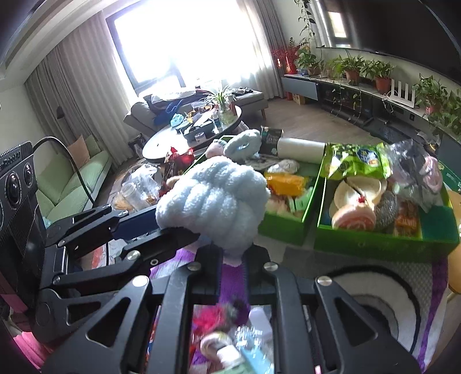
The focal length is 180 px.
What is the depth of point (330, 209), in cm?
23.6
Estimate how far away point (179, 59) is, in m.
1.87
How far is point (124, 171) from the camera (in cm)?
210.0
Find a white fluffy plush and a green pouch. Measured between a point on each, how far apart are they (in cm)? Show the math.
White fluffy plush: pixel (219, 200), depth ≈ 9.2 cm
Green pouch: pixel (345, 160), depth ≈ 24.1 cm
Offset across the image ≈ 19.5 cm
Depth offset = 24.1 − 9.2 = 14.9 cm
Distance = √(offset across the image² + depth offset²) = √(19.5² + 14.9²) = 24.5 cm
